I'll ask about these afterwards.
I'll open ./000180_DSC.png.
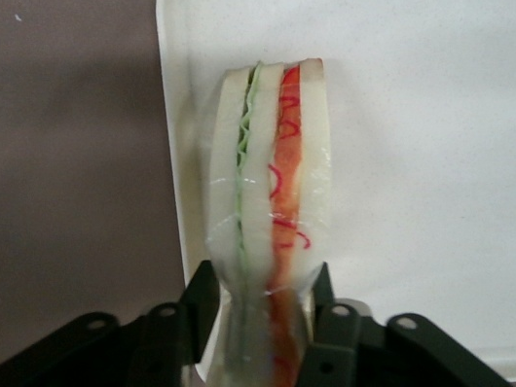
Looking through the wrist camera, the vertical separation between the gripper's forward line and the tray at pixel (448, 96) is 78 millimetres up.
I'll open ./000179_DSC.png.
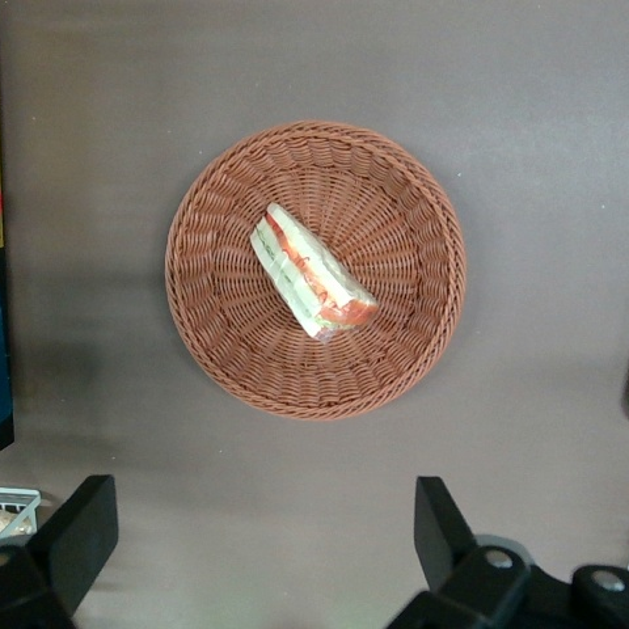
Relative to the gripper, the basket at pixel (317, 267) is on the right.
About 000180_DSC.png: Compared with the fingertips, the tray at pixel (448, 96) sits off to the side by 95 millimetres to the right.
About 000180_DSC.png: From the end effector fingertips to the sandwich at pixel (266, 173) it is 55 millimetres.
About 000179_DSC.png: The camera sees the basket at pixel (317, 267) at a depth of 446 millimetres.
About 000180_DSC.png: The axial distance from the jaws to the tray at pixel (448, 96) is 50 millimetres.
